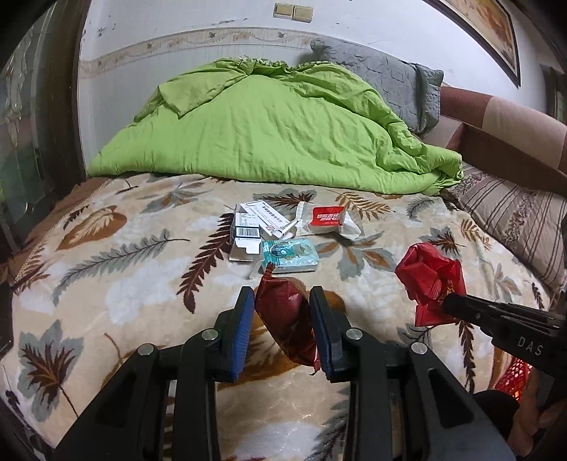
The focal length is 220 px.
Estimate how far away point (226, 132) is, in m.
0.53
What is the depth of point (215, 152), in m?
0.52
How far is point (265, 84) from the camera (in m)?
0.61
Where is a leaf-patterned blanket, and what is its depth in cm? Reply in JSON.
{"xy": [135, 284], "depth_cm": 22.5}
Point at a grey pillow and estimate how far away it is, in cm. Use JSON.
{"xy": [383, 78], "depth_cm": 68.0}
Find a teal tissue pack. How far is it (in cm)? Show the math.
Location: (289, 255)
Opposite edges: (263, 257), (317, 254)
Size in the image = sqrt((317 - 263)^2 + (257 - 254)^2) = 54 px
True size: about 7.5 cm
Distance = focal length * true size / size in the image = 220 * 7.5 / 54 = 30.6 cm
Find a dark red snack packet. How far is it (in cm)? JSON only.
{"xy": [287, 316], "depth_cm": 10.3}
